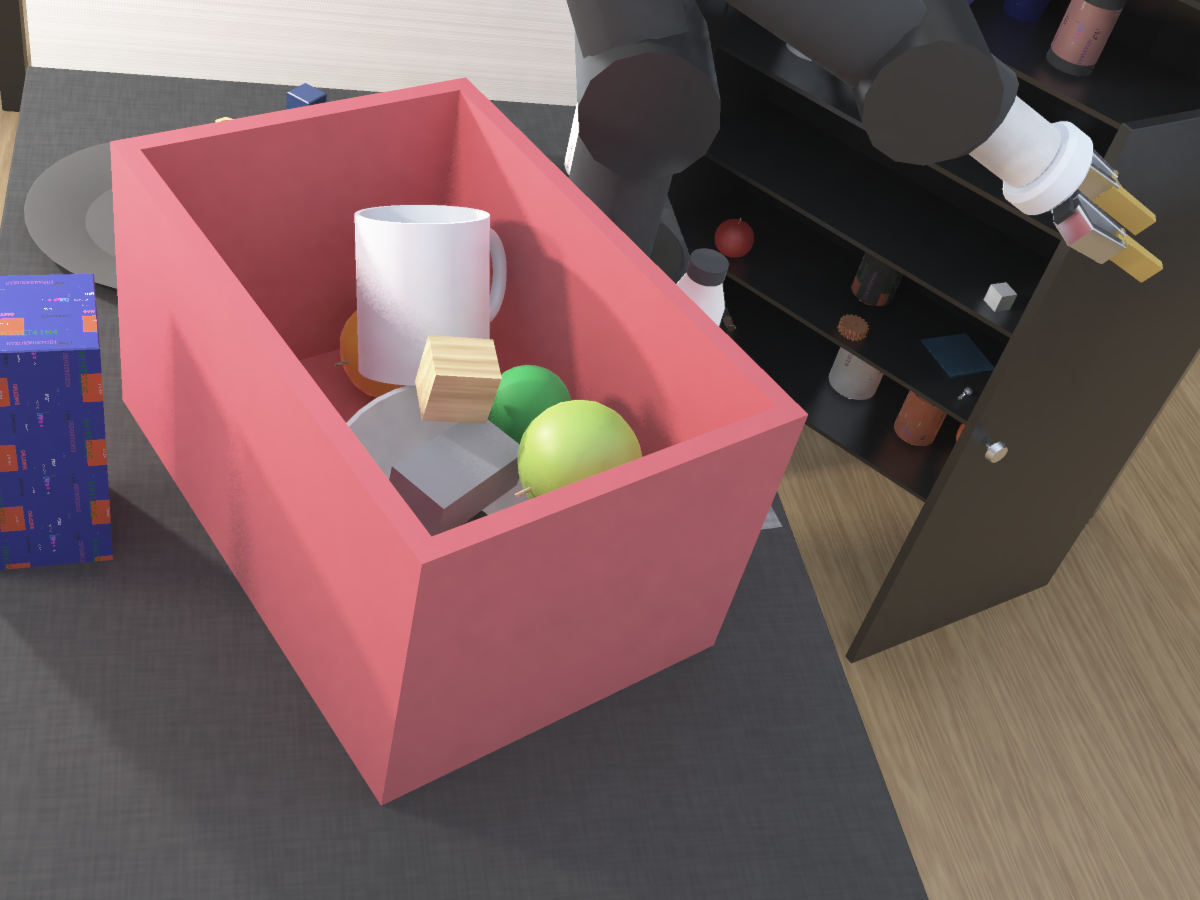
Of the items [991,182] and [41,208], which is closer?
[41,208]

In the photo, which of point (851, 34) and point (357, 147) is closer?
point (357, 147)

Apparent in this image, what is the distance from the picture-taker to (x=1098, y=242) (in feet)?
3.882

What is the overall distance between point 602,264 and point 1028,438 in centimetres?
98.0

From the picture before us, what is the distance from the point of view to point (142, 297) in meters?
0.919

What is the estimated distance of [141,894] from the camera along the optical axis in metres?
0.771

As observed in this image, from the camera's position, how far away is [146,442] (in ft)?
3.294

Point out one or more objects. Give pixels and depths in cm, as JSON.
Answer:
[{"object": "block", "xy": [457, 474], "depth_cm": 84.2}]

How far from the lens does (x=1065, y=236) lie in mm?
1186

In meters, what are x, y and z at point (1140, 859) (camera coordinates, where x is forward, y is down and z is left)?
(1.826, 0.527, -0.696)

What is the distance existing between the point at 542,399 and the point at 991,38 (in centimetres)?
121.8

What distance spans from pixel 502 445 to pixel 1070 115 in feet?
4.753

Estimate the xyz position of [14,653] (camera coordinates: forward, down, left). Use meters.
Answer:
(0.862, 0.124, 0.356)

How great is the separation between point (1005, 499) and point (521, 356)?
3.271 ft

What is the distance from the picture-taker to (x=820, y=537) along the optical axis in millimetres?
2129

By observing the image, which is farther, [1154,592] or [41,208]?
[1154,592]

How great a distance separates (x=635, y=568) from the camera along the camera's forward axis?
0.825 metres

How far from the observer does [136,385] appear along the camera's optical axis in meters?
0.989
